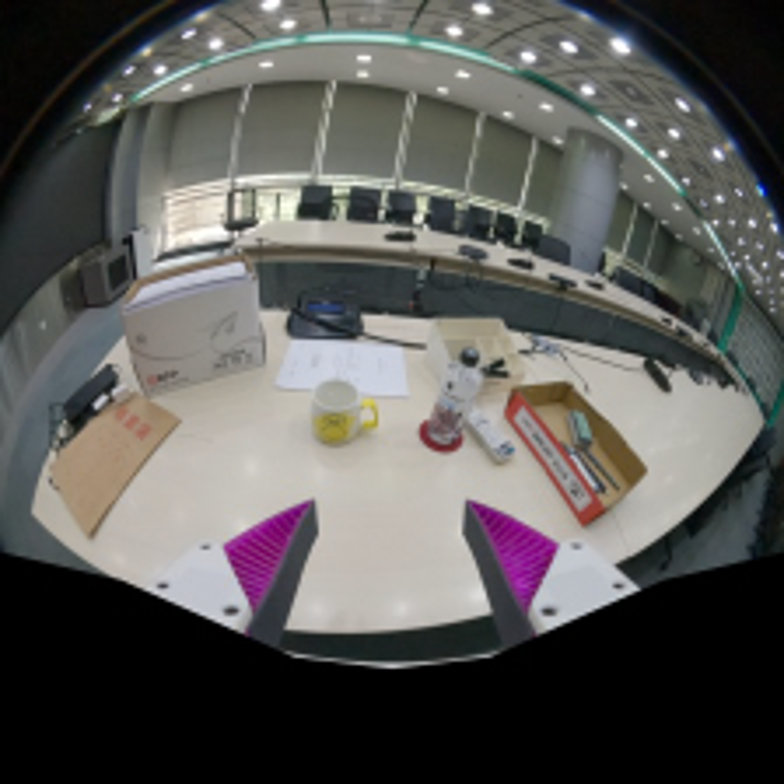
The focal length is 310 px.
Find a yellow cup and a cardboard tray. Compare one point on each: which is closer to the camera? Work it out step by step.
Yellow cup: at (337, 411), depth: about 48.5 cm
Cardboard tray: at (614, 453), depth: about 58.9 cm
Compare the depths: 48.5 < 58.9
Answer: yellow cup
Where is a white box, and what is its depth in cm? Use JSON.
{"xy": [190, 323], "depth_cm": 50.1}
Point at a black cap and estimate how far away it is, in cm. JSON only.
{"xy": [470, 358], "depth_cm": 46.3}
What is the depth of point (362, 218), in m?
4.120
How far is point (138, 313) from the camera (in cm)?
41.1
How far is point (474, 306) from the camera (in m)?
2.378
